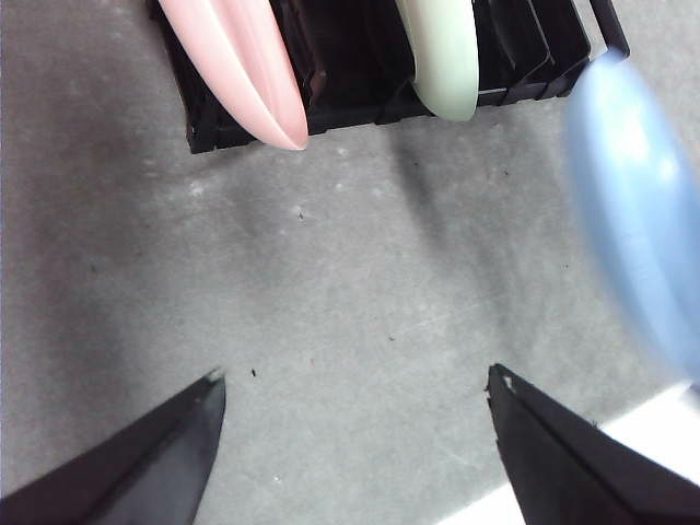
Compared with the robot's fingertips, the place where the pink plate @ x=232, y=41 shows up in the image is higher.
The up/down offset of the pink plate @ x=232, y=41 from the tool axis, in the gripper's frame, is 0.087 m up.
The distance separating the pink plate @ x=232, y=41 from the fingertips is 0.181 m.
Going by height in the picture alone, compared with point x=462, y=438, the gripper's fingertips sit higher.
